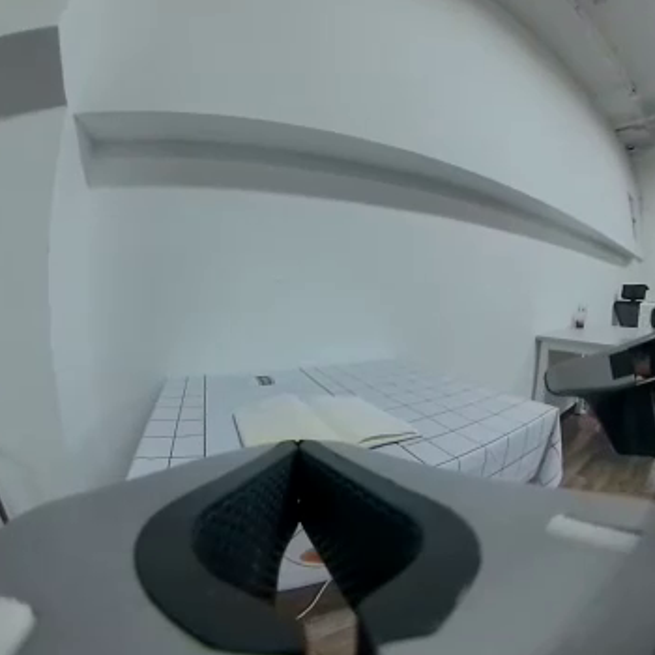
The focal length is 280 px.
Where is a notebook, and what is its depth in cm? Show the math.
Location: (352, 420)
Edges: (236, 421), (405, 421)
Size in pixels = 405 − 236 = 169 px
Physical size ≈ 31.5 cm
Depth = focal length × physical size / size in pixels = 280 × 31.5 / 169 = 52.2 cm
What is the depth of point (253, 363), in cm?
85.4
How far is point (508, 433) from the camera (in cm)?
40.5
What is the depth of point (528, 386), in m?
1.396
